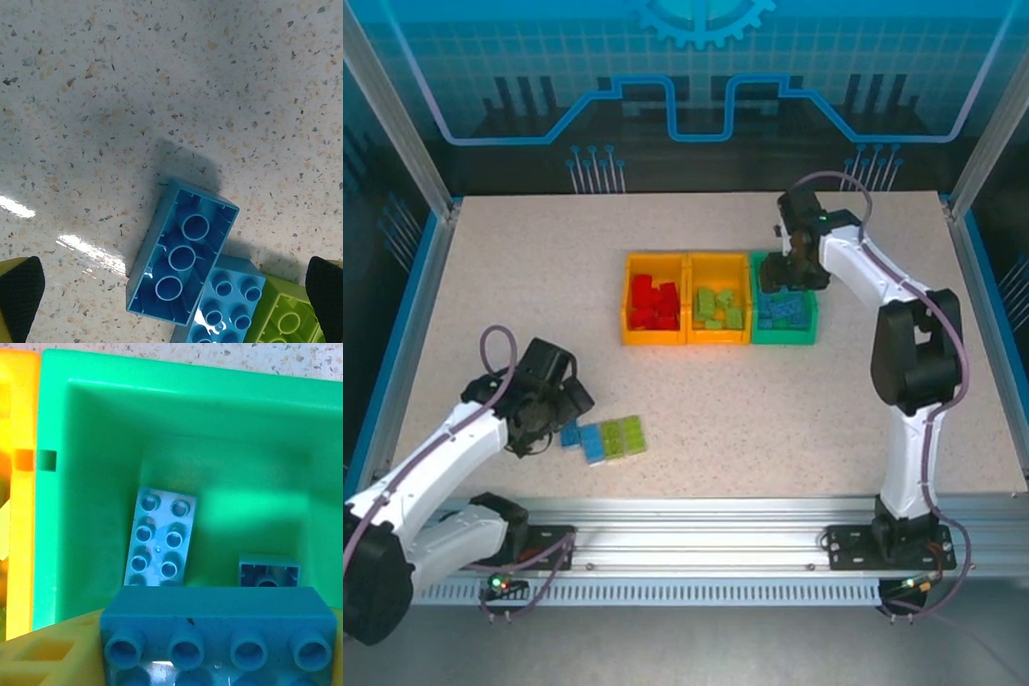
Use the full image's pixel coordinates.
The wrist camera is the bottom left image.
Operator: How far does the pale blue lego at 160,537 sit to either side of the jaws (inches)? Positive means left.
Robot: +1.2
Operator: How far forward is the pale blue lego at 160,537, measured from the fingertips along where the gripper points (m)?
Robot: 0.061
